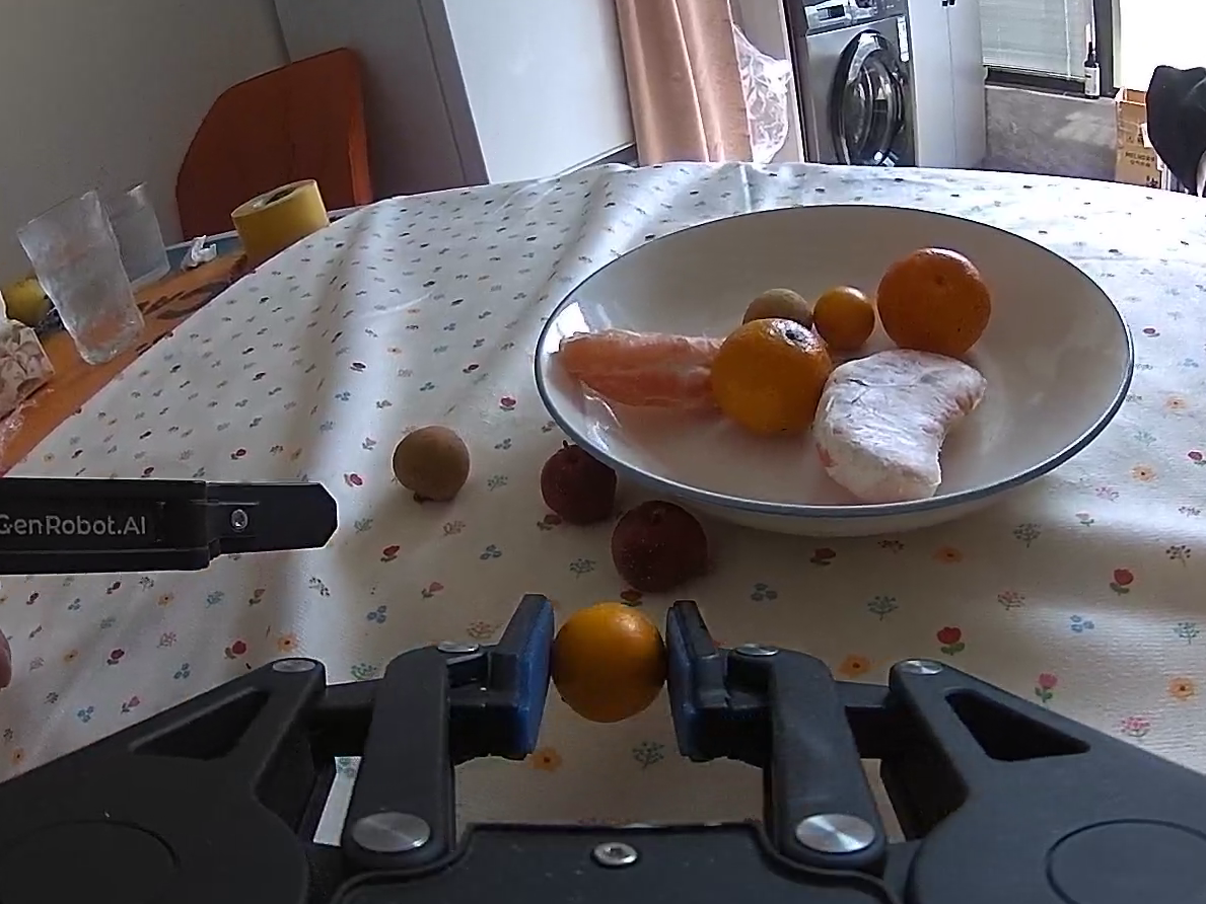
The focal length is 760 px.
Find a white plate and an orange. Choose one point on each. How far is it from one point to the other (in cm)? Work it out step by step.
White plate: at (1057, 347), depth ≈ 22.9 cm
Orange: at (770, 370), depth ≈ 23.1 cm
Difference across the image ≈ 10.6 cm
Depth difference = 23.1 - 22.9 = 0.2 cm
Distance = √(difference across the image² + depth difference²) = √(10.6² + 0.2²) = 10.6 cm
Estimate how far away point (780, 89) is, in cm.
140.7
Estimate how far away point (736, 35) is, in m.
1.305
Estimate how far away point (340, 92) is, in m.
1.049
